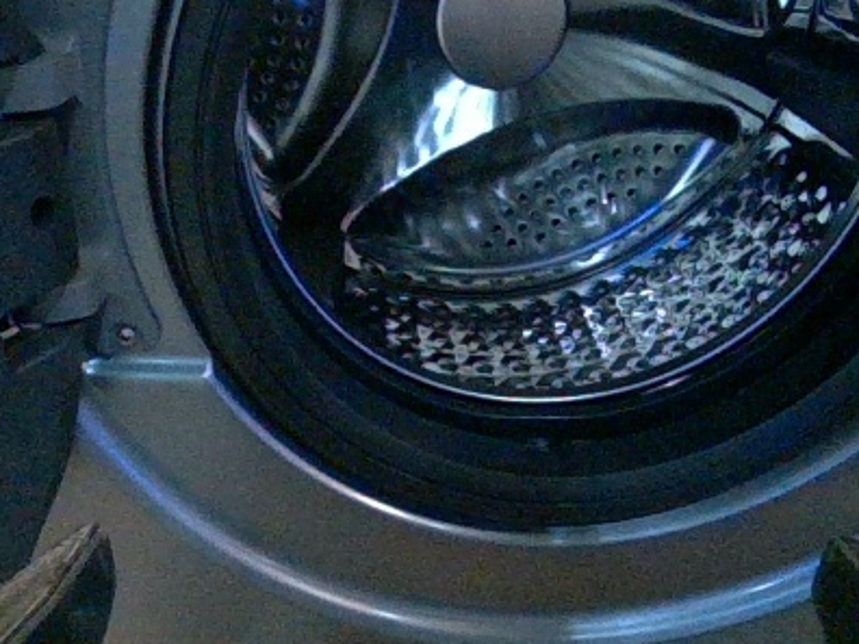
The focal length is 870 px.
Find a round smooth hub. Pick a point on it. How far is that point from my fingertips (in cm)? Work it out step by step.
Where the fingertips would meet: pixel (464, 553), depth ≈ 10.2 cm
Round smooth hub: pixel (499, 20), depth ≈ 71.8 cm
Forward = object depth - fingertip depth = 71.8 - 10.2 = 61.6 cm
Right of the fingertips ≈ 9.3 cm
Down from the fingertips ≈ -33.2 cm
Straight-line distance = √(forward² + right² + down²) = √(61.6² + 9.3² + (-33.2)²) = 70.6 cm
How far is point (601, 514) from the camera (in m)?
0.455
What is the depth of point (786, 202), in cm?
73.2
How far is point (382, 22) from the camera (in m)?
0.716
